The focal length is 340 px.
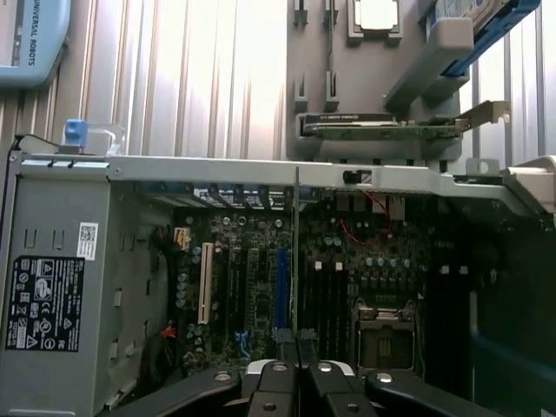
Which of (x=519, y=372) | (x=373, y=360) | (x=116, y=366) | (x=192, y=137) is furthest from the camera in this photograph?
(x=192, y=137)

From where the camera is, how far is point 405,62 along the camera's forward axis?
1.351ft

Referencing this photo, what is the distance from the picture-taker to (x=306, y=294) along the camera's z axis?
375 mm

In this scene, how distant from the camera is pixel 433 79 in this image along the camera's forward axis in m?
0.338

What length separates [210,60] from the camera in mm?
420

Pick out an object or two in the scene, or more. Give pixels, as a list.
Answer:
- ram (297, 252)

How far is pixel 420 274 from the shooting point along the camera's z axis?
376mm

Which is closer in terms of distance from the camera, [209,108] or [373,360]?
[373,360]

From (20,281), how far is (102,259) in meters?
0.058

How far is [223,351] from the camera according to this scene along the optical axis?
14.63 inches

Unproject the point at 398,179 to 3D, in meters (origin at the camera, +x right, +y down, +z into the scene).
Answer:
(0.083, -0.023, 0.235)

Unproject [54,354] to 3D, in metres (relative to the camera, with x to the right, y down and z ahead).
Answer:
(-0.152, 0.097, 0.230)

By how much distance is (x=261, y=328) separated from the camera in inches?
14.70

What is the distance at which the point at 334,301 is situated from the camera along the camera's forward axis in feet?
1.224

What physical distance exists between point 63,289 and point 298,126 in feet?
0.869

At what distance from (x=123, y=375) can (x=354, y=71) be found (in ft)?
1.299

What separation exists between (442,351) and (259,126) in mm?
326

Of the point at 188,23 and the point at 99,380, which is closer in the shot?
the point at 99,380
